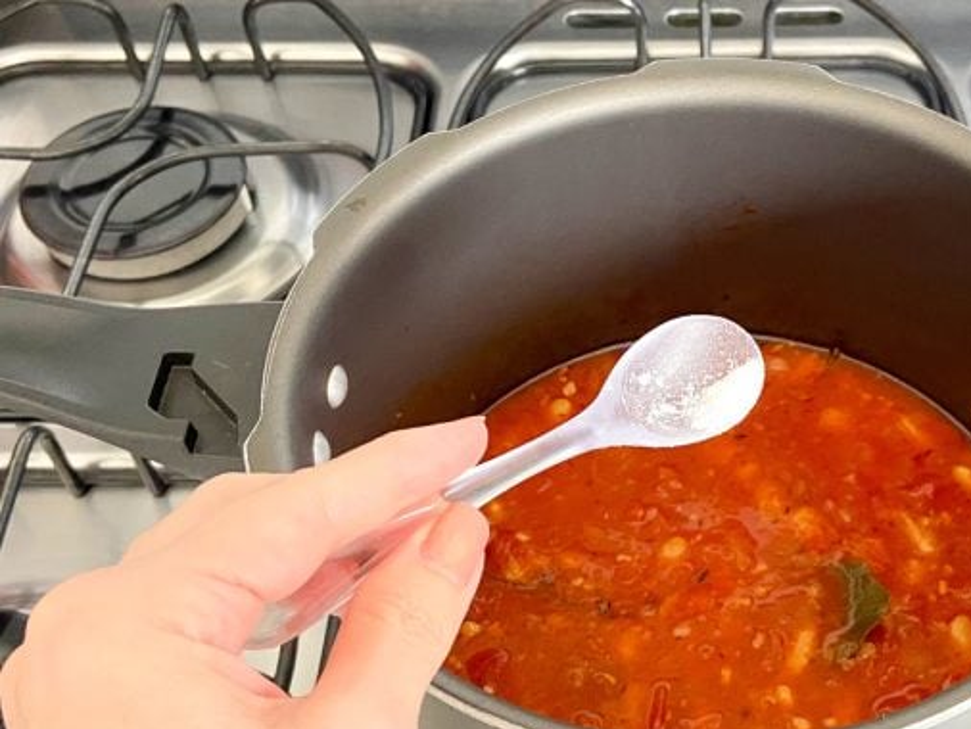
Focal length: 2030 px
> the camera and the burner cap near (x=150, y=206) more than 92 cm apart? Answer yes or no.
no
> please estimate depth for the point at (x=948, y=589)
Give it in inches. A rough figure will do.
21 in
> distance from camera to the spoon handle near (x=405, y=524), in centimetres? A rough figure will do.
41 cm
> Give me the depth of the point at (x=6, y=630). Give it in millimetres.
508 mm
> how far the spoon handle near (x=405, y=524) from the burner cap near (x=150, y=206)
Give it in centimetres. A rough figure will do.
22 cm
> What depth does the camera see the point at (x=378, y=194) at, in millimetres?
464 mm
